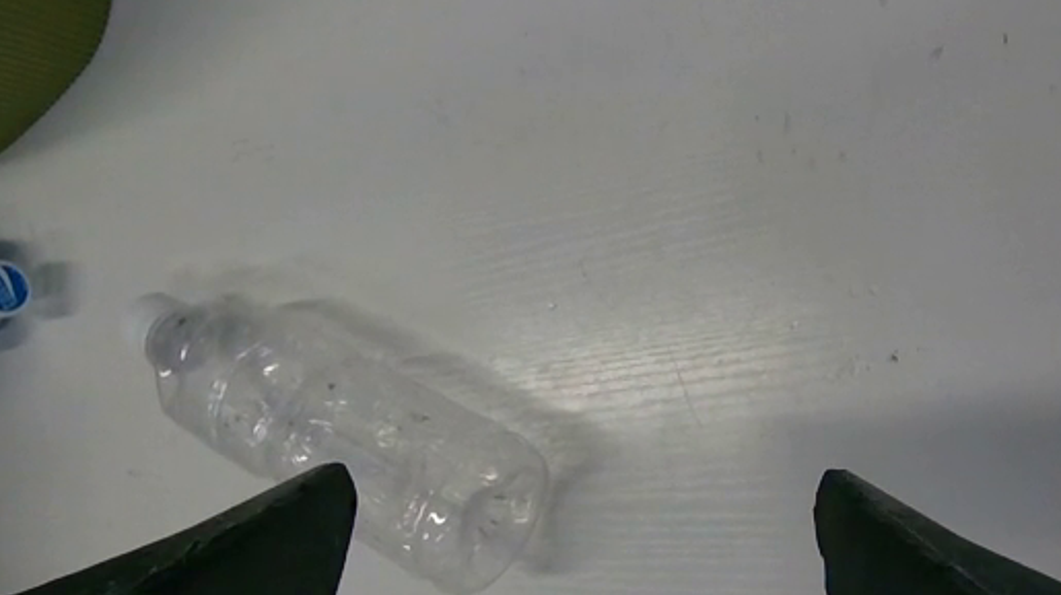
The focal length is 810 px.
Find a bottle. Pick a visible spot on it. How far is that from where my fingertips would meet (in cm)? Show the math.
Where the fingertips would meet: at (579, 487), depth ≈ 14.9 cm
Bottle: at (270, 383), depth ≈ 36.5 cm
Forward = object depth - fingertip depth = 36.5 - 14.9 = 21.6 cm
Right of the fingertips ≈ -14.8 cm
Down from the fingertips ≈ -1.9 cm
Straight-line distance = √(forward² + right² + down²) = √(21.6² + (-14.8)² + (-1.9)²) = 26.3 cm
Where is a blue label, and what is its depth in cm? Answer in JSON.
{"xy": [5, 287], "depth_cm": 42.8}
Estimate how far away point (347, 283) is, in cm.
35.5
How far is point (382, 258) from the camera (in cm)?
34.7
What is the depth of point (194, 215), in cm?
39.3
